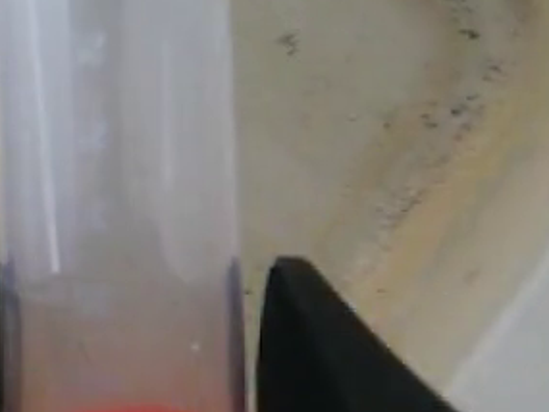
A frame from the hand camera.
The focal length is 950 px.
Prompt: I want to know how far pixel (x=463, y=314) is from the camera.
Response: 19.1 cm

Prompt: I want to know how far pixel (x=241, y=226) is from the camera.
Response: 32.1 cm

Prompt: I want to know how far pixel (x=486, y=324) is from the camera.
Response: 17.8 cm

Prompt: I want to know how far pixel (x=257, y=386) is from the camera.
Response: 12.1 cm

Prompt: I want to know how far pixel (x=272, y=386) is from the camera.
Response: 11.3 cm

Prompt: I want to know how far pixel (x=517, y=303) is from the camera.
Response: 17.5 cm

